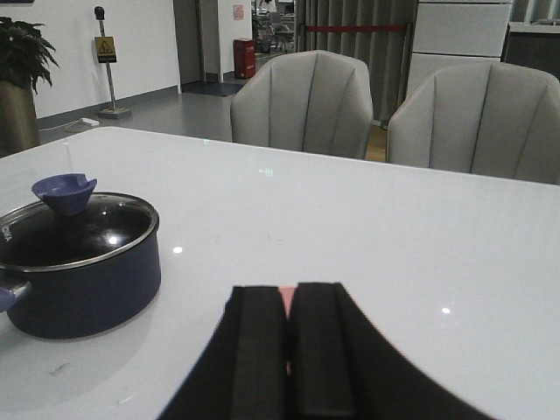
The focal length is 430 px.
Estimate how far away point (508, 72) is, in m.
1.215
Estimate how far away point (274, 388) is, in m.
0.074
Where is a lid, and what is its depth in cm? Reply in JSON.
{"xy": [44, 241], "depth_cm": 43.2}
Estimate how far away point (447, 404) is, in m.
0.067
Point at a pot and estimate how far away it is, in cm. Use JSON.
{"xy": [80, 271], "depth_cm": 39.5}
